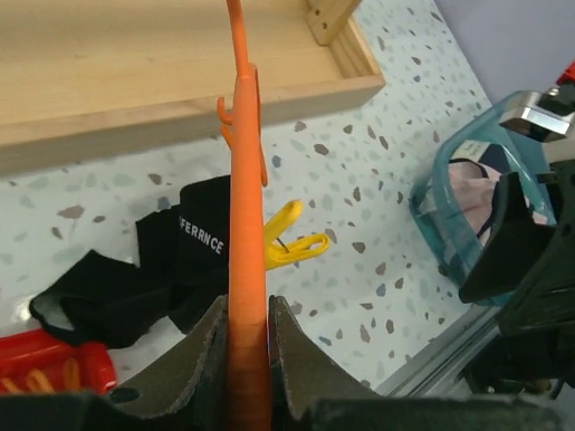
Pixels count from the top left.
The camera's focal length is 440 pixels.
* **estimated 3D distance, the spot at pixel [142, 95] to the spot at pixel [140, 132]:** 0.067 meters
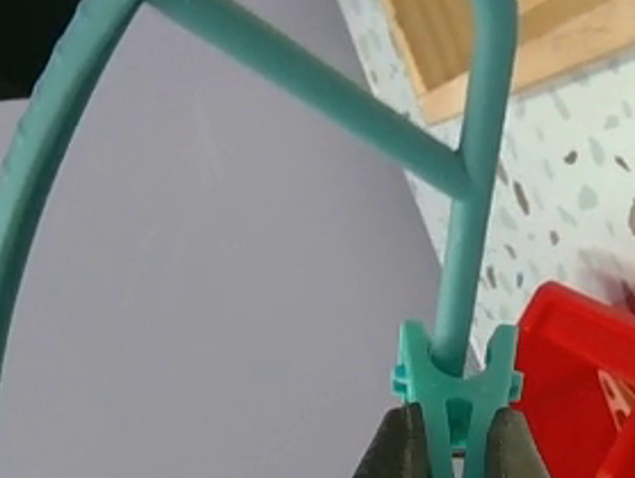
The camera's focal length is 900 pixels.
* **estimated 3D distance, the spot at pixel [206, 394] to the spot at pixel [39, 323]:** 0.136 meters
